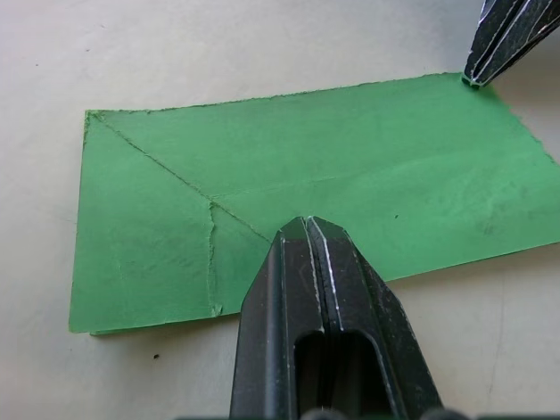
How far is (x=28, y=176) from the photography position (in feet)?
0.359

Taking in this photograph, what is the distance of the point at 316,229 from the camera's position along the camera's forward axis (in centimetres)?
8.4

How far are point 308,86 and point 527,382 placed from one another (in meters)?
0.115

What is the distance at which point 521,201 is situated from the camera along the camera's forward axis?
0.357 feet

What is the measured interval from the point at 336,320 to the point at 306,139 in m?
0.071

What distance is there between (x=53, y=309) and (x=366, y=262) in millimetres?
81

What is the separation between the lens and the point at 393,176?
0.112m

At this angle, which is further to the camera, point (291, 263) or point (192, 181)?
point (192, 181)

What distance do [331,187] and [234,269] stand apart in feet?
0.130

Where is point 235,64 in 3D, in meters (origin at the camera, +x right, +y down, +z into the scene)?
(-0.017, -0.057, 0.138)

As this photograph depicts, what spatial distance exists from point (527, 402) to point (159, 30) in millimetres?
177

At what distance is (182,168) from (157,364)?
54mm

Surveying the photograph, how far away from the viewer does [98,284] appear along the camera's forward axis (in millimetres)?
85

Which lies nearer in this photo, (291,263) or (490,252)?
(291,263)

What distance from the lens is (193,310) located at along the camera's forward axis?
85 millimetres

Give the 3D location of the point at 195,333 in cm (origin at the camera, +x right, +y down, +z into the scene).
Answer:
(-2.1, 3.0, 8.6)

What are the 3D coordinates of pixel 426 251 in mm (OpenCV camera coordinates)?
(41, 12, 99)

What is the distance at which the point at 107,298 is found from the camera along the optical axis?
83 millimetres

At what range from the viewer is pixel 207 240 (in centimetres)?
9.5

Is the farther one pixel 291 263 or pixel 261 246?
pixel 261 246

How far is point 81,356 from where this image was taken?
86 mm
